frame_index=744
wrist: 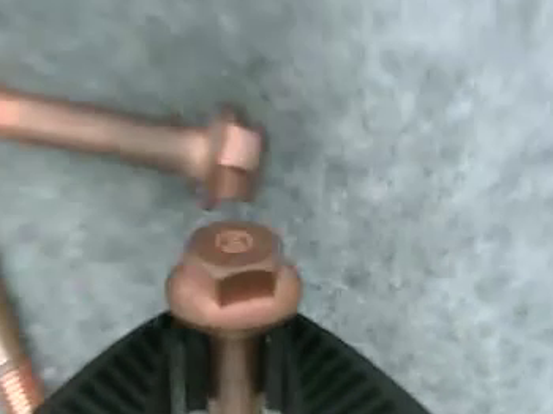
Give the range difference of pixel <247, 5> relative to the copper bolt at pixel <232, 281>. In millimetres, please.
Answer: By about 33 millimeters.
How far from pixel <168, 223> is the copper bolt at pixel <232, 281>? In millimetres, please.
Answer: Roughly 50 millimeters in a straight line.
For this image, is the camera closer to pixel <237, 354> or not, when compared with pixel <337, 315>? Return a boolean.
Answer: true
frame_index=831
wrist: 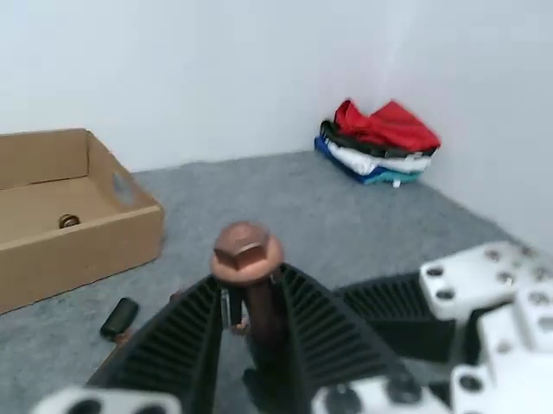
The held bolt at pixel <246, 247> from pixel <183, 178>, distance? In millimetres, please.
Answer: The distance is about 469 millimeters.
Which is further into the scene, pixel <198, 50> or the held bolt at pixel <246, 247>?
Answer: The more distant is pixel <198, 50>.
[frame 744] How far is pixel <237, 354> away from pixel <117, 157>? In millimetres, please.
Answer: Looks like 47 millimeters.
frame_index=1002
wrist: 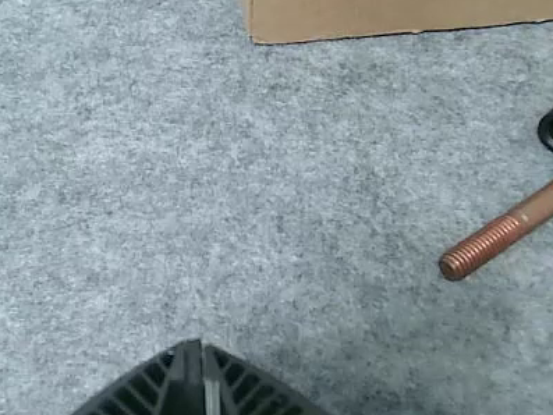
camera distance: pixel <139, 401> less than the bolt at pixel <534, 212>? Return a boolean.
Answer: true
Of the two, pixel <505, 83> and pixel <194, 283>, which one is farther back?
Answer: Pixel <505, 83>, I'd say.
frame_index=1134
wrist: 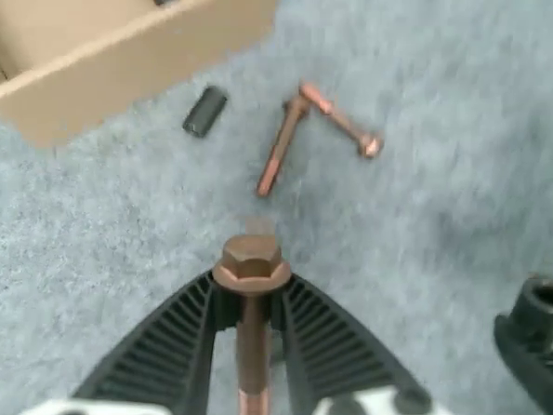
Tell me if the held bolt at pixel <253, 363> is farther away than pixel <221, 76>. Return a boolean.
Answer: false
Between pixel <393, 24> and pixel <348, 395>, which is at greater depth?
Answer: It would be pixel <393, 24>.
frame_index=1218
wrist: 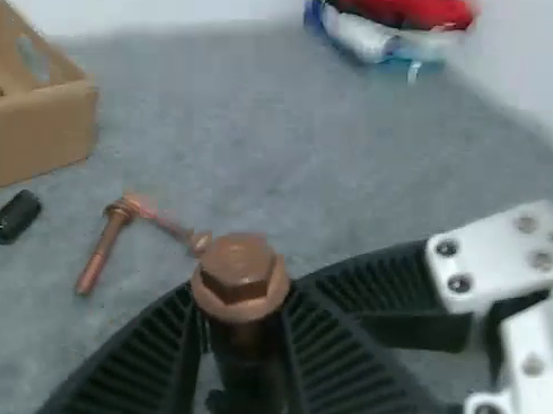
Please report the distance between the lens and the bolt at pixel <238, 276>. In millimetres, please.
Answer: About 105 millimeters from the camera.
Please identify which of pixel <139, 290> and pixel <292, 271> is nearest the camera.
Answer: Closer: pixel <139, 290>
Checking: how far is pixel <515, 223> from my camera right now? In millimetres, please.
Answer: Looks like 128 millimeters.
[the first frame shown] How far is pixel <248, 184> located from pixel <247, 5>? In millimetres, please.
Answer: 34 millimeters
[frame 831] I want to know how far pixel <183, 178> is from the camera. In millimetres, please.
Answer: The camera is 556 millimeters from pixel <183, 178>.
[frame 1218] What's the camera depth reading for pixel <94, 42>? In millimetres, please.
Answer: Looks like 515 millimeters.
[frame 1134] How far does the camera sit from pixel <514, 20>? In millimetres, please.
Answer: Close to 338 millimeters.
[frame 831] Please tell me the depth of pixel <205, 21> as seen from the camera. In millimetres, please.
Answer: 496 millimeters from the camera.
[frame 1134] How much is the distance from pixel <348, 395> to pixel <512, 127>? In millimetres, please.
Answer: Best guess: 302 millimeters.
